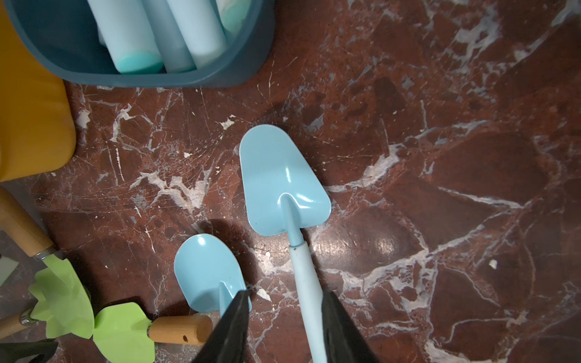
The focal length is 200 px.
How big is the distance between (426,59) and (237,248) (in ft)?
0.708

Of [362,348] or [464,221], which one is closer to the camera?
[362,348]

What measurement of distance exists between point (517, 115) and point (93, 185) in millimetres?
383

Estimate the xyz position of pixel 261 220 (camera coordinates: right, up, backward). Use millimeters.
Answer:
(-21, -32, -187)

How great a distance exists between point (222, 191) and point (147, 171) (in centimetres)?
8.3

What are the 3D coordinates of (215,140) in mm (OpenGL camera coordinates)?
(-63, 36, -187)

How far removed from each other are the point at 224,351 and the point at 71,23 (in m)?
0.221

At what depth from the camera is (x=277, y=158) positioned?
16.4 cm

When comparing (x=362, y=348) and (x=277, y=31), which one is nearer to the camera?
(x=362, y=348)

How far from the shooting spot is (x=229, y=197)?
0.197 meters

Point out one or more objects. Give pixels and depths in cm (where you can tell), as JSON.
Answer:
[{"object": "blue box", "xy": [188, 80]}, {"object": "blue shovel", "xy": [282, 175], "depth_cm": 17.1}]

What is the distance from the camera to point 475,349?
181mm

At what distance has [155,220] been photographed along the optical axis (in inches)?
8.59

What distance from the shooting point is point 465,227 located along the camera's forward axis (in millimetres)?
162

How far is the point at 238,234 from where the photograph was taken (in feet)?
0.667

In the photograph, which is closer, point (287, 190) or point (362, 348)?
point (362, 348)

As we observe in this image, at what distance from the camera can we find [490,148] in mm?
148

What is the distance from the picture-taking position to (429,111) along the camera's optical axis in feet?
0.494
